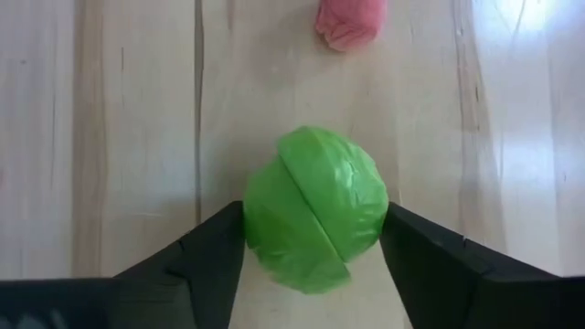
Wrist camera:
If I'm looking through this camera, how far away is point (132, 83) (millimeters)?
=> Roughly 116 millimeters
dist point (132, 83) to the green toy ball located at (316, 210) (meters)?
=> Roughly 0.089 meters
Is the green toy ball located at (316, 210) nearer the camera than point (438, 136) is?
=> Yep
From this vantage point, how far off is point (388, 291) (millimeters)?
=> Roughly 133 millimeters
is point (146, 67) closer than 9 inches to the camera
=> Yep
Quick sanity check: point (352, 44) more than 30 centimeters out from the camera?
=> Nope
